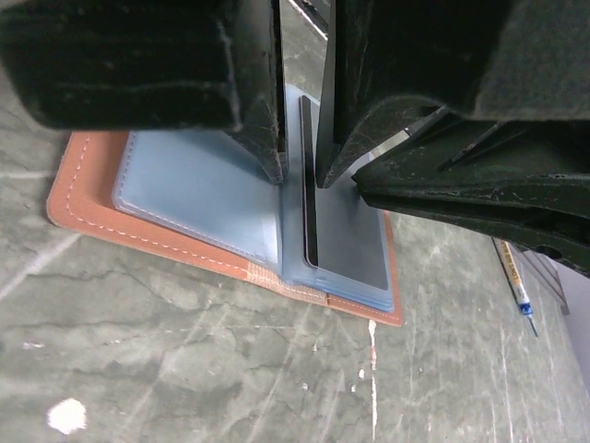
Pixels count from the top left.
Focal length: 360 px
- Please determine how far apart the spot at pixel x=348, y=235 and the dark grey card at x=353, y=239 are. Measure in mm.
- About 4 millimetres apart.
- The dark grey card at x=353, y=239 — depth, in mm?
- That's 163 millimetres.
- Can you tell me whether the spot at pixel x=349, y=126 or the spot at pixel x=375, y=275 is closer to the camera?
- The spot at pixel x=349, y=126 is nearer.
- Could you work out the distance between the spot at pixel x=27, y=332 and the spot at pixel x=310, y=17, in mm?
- I'd say 227 millimetres.
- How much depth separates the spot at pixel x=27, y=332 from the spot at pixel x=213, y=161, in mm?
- I'd say 47 millimetres.
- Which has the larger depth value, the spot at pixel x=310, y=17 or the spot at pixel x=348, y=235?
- Probably the spot at pixel x=310, y=17.
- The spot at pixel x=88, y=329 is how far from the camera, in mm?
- Looks like 86 millimetres.
